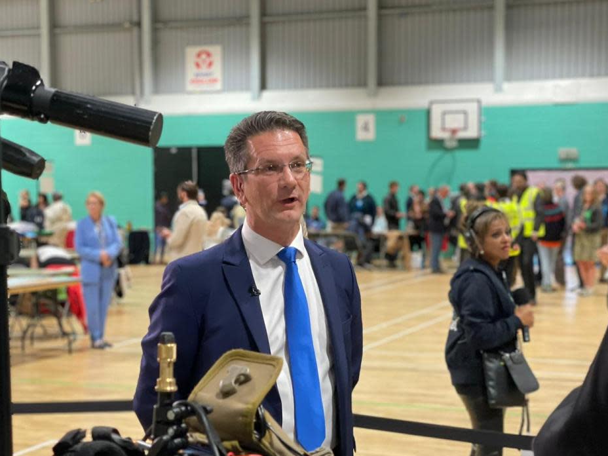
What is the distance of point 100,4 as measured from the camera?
2393cm

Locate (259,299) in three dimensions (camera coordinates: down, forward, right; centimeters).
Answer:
(18, 224, -11)

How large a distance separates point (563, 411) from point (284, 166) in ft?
4.38

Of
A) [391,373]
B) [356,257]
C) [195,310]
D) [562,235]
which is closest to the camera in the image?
[195,310]

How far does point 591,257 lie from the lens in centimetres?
1446

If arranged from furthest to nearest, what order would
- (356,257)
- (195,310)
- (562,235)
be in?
(356,257), (562,235), (195,310)

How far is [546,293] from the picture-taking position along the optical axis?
1495 cm

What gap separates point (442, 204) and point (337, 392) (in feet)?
58.2

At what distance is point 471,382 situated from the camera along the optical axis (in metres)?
4.09

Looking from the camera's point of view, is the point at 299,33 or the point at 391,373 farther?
the point at 299,33

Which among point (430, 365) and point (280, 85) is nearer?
point (430, 365)

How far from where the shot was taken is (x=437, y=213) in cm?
1827

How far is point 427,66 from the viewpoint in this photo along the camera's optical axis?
21.5m

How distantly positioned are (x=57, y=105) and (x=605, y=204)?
1510 centimetres

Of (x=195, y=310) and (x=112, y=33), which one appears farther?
(x=112, y=33)

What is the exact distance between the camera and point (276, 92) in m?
22.7

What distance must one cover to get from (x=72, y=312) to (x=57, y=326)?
288 mm

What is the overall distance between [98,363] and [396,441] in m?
4.20

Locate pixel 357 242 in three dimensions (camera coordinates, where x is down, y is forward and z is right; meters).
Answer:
(0.30, 19.71, 1.15)

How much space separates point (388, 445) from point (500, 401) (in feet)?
6.72

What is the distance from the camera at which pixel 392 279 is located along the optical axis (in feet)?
58.2

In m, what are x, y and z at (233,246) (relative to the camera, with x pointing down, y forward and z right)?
(0.05, 2.32, -0.18)

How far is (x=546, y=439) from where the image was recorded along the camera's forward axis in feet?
3.30
